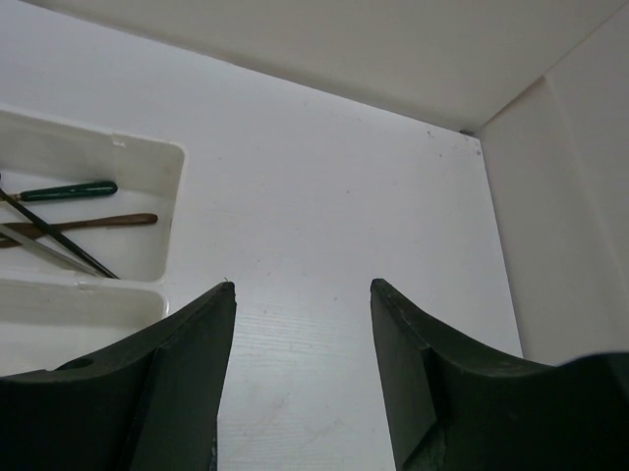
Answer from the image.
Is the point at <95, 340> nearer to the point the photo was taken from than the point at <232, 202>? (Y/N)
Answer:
Y
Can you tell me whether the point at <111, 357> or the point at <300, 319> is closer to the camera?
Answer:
point at <111, 357>
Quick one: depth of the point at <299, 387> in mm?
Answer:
405
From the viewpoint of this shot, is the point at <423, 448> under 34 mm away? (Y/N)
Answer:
N
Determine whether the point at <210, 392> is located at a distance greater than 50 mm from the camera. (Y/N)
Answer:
Y
